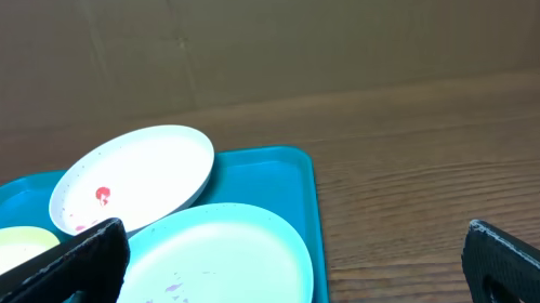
The gripper needs to line up with the tray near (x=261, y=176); what side-to-side move does that take (meters)? Number only. Positive means right. -> -0.04
What is the remaining forward travel for the fingers to reach the white plate near (x=139, y=178) (meters)? Number only. -> 0.29
What forward distance along the gripper's axis separates the fingertips from the tray (meters)? Number only. -> 0.28
Give me the side offset to the white plate near (x=139, y=178), measured from the fingertips. In meters, please. Number only. Count right as positive. -> -0.20
